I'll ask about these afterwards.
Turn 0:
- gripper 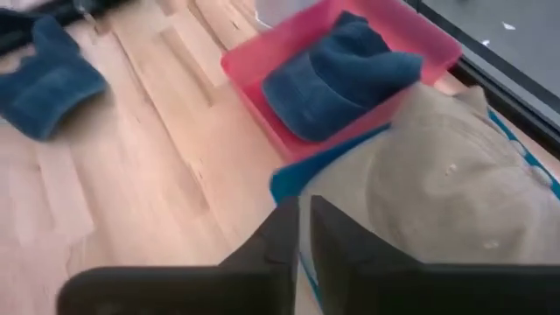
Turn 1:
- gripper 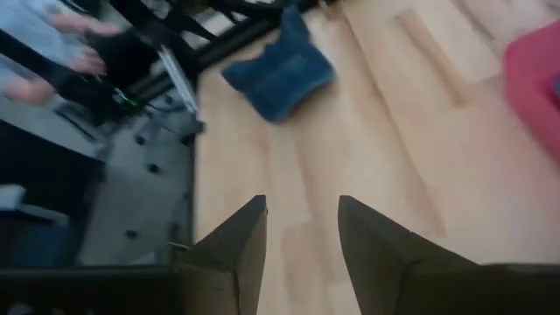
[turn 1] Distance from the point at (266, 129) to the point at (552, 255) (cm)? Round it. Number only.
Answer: 37
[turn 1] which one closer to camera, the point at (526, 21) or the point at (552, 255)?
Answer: point at (552, 255)
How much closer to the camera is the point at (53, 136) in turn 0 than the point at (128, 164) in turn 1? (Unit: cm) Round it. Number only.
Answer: 185
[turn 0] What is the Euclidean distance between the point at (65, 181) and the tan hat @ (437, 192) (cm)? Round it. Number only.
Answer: 46
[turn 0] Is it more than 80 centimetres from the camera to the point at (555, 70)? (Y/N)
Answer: Y
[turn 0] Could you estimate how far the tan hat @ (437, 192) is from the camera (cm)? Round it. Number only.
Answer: 22
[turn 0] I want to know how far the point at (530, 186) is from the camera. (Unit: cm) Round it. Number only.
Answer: 20
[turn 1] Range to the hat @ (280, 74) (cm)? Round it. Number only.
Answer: 45
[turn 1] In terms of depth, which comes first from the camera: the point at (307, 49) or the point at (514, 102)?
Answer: point at (514, 102)
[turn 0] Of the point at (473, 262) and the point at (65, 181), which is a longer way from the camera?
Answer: point at (65, 181)
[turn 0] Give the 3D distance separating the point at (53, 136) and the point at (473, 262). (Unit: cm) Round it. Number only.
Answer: 55
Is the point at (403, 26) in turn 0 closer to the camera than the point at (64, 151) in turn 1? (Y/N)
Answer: Y
